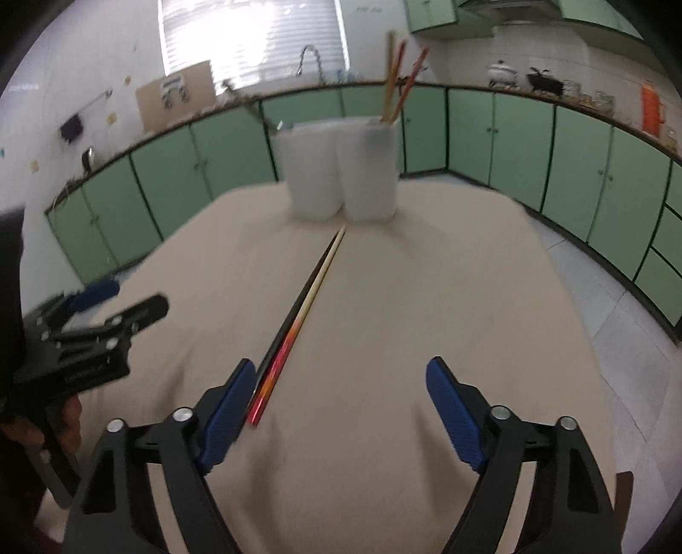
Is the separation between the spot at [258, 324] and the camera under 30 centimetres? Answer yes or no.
Yes
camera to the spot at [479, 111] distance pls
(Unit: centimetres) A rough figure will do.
129 centimetres
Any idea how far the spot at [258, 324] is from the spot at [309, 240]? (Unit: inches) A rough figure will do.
5 inches
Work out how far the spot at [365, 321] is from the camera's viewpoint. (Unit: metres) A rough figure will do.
0.19 metres
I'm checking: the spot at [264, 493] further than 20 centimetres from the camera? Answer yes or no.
No
